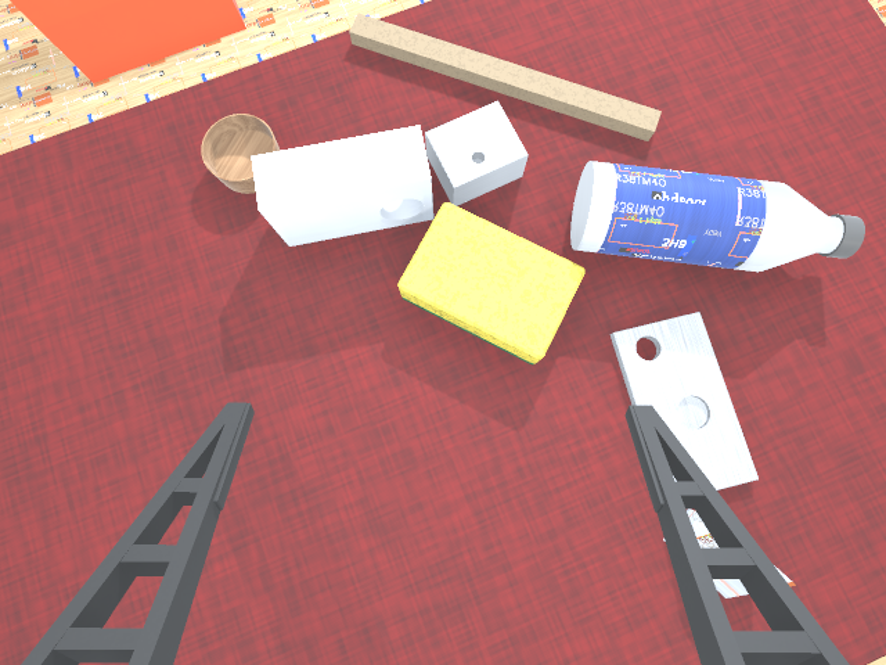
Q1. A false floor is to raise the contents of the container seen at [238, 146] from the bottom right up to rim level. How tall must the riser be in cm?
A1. 2 cm

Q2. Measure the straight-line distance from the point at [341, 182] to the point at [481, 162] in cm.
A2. 11 cm

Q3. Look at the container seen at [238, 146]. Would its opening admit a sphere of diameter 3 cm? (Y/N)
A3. Y

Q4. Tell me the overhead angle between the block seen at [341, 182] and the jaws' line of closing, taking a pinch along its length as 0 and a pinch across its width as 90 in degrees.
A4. 12 degrees

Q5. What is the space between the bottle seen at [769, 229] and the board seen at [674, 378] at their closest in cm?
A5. 3 cm

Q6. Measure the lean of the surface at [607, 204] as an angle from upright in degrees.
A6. 69 degrees

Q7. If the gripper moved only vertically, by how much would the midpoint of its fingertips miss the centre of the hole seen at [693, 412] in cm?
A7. 18 cm

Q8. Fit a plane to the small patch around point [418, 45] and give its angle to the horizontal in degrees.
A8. 0 degrees

